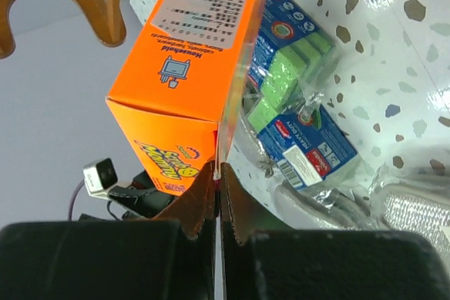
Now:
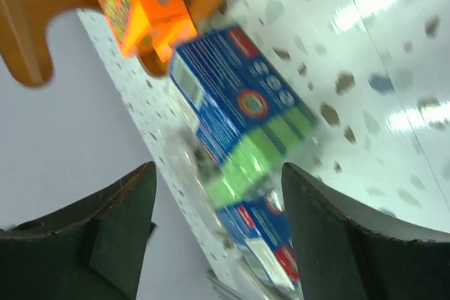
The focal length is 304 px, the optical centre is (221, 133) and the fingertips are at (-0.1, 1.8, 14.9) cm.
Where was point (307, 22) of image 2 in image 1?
out of view
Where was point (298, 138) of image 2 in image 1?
[319, 53]
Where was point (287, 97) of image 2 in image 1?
[309, 25]
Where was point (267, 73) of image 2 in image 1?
[293, 9]
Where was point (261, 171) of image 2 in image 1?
[290, 78]
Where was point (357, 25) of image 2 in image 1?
out of view
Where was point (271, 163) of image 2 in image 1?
[297, 68]
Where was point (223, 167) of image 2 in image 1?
[262, 86]
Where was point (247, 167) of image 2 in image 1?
[280, 78]
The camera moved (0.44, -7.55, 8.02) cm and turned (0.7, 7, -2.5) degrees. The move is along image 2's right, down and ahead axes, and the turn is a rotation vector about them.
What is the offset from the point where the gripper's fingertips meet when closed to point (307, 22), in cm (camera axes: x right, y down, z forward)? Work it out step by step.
Match in image 1: out of view, so can't triangulate
Depth by eye ≈ 20.9 cm
Right of the camera = (x - centre x) * depth / focal length = (307 - 221) * 20.9 / 304 = 5.9 cm
Down from the camera = (y - centre y) * depth / focal length = (22 - 133) * 20.9 / 304 = -7.6 cm
Offset = (right, down, depth) - fingertips = (5.9, -7.6, 20.9) - (-0.1, 1.8, 14.9) = (6.0, -9.4, 6.0) cm
Is that point where the fingertips would close? no
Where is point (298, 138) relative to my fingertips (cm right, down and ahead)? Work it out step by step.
Match in image 1: (319, 53)
Lens distortion: small
Without the rotation = (319, 53) rotated by (-0.7, -7, 2.5) degrees = (282, 63)
Disparity in y = 63 - 138 = -75 px
Pixels from centre = 63 - 133 = -70 px
Depth = (focal length * move down - pixels from centre * move ahead) / disparity = (304 * (-7.55) - (-70) * 8.02) / (-75) = (-2295.2 - (-561.4)) / (-75) = -1733.8 / (-75) = 23.1 cm
Right of the camera = (x - centre x) * depth / focal length = (298 - 221) * 23.1 / 304 = 5.9 cm
Down from the camera = (y - centre y) * depth / focal length = (138 - 133) * 23.1 / 304 = 0.4 cm
Offset = (right, down, depth) - fingertips = (5.9, 0.4, 23.1) - (-0.1, 1.8, 14.9) = (6.0, -1.4, 8.2) cm
Is that point where the fingertips would close? no
